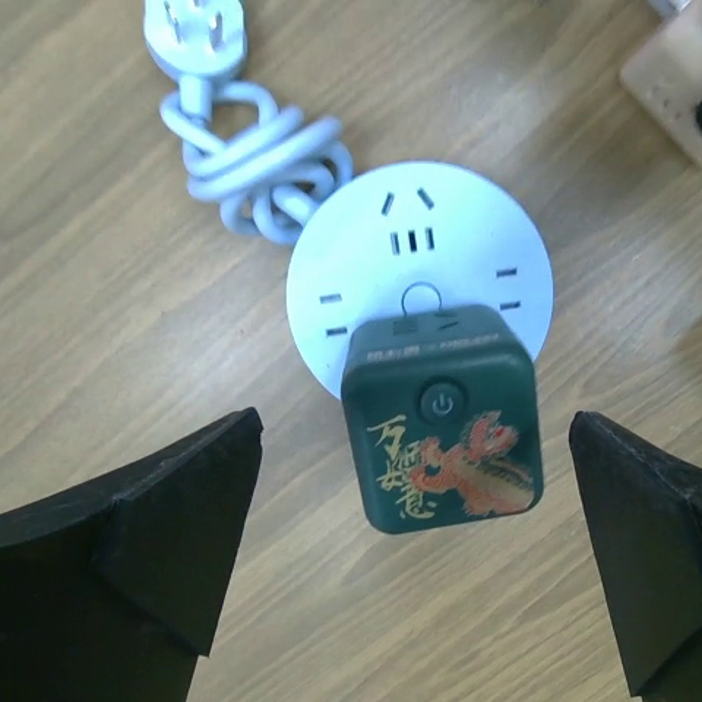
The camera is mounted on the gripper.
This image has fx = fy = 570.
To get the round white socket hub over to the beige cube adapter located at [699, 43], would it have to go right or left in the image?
right
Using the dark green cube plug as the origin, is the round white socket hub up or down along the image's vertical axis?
up
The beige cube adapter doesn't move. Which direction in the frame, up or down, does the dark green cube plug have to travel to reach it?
up
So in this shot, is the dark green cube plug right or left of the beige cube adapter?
left
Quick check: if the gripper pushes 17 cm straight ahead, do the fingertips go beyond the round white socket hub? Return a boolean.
true
